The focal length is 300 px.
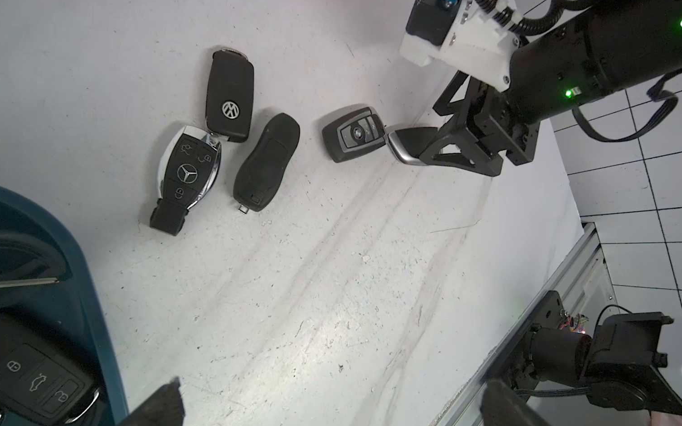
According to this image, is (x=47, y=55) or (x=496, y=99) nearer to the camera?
(x=47, y=55)

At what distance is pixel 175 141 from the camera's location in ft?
0.67

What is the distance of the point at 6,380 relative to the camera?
0.14m

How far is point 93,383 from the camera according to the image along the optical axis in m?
0.16

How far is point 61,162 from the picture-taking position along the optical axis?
178mm

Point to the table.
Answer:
(300, 302)

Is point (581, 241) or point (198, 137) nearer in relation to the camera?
point (198, 137)

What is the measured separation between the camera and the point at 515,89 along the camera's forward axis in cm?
24.9

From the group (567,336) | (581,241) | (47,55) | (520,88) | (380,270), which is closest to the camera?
(47,55)

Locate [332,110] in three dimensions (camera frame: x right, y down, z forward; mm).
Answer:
(-8, -92, 296)

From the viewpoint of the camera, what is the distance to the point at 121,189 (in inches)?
7.60

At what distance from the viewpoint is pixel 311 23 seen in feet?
0.96

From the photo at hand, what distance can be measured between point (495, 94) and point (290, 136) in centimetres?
16.3

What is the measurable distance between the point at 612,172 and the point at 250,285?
2.076 ft

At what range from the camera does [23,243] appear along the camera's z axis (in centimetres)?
15.8

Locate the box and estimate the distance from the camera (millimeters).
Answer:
(92, 299), 129 millimeters

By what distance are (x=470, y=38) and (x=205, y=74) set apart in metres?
0.20

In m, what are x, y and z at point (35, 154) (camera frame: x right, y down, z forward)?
(-0.181, -0.032, 0.172)

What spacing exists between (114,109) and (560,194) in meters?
0.63
